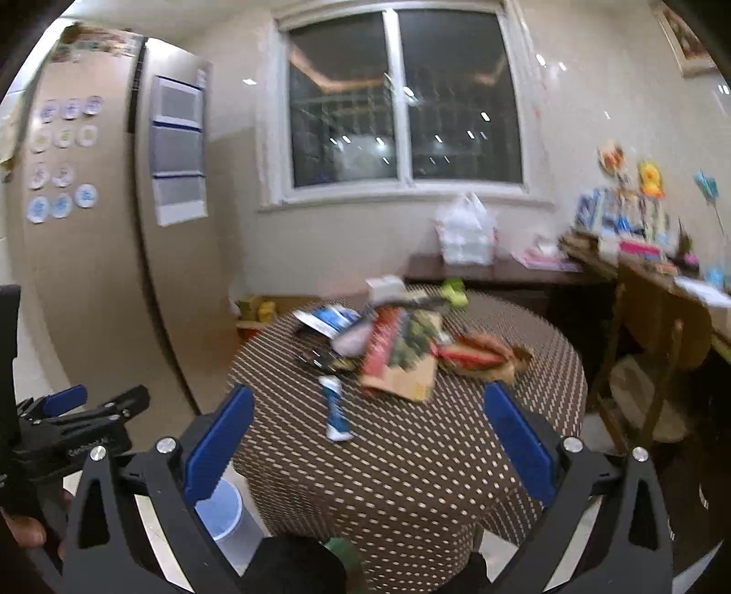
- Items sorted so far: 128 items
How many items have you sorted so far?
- 128 items
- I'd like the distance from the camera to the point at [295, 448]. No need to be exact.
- Close to 25 cm.
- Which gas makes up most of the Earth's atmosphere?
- Nitrogen
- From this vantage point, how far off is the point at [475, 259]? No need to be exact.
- That's 113 cm.
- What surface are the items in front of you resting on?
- They are resting on a round table covered with a dark brown cloth with light dots.
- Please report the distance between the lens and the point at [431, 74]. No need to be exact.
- 110 cm from the camera.
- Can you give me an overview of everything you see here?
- This is an indoor room with a round table covered in a patterned cloth, holding a cluttered group of packages and other items. A tall metallic fridge with round stickers stands on the left, and a wooden chair and a cluttered desk are on the right. A white-framed window is on the back wall, with a white plastic bag below it.
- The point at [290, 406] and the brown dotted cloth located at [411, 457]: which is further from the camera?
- The point at [290, 406] is the more distant one.
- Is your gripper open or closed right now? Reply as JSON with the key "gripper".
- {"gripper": "open"}
